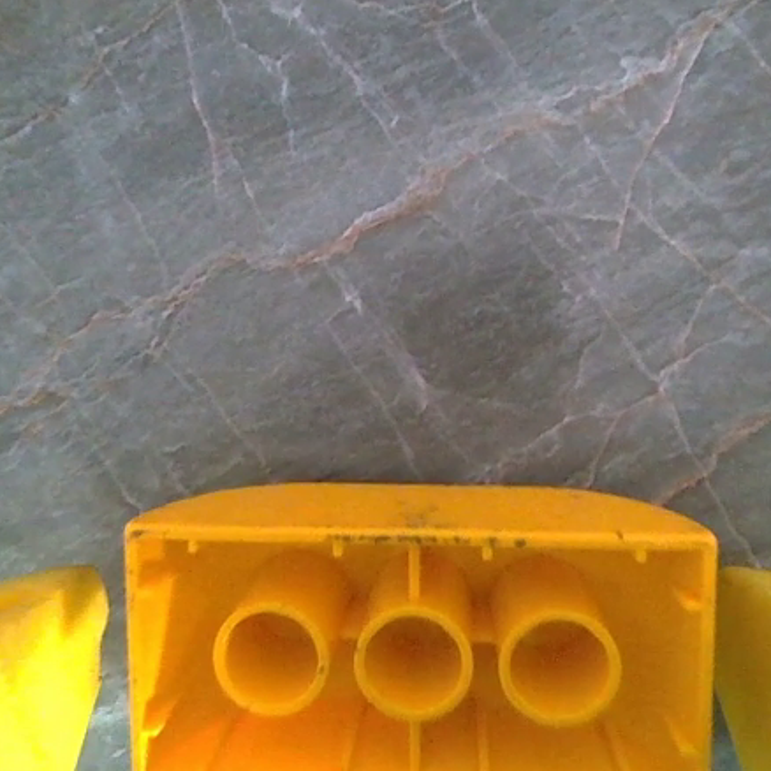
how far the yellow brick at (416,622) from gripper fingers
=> approximately 12mm
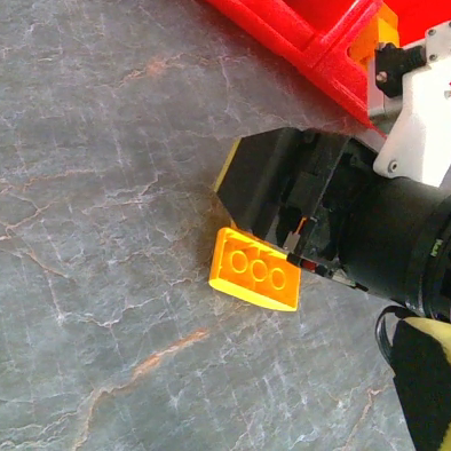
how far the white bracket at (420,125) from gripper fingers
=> approximately 173mm
